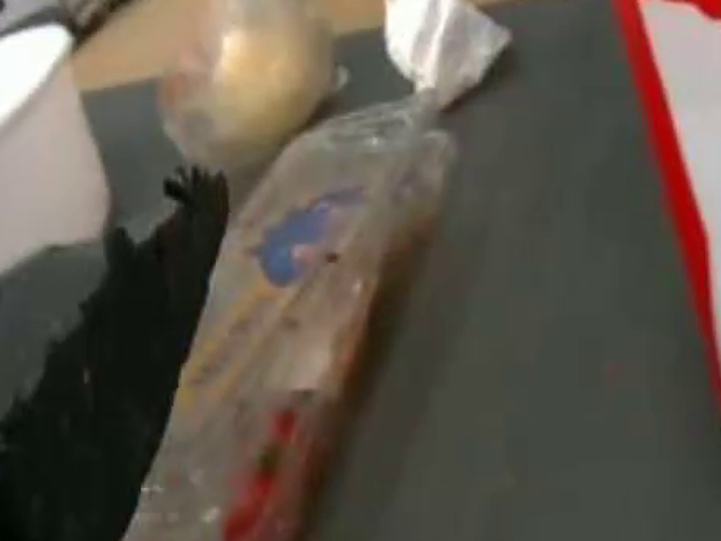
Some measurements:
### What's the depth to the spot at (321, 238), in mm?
350 mm

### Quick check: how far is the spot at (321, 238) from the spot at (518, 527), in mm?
140 mm

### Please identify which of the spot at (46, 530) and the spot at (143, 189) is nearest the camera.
The spot at (46, 530)

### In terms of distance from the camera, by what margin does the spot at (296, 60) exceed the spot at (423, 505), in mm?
218 mm

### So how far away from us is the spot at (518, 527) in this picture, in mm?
256 mm

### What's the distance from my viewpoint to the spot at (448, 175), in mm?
375 mm

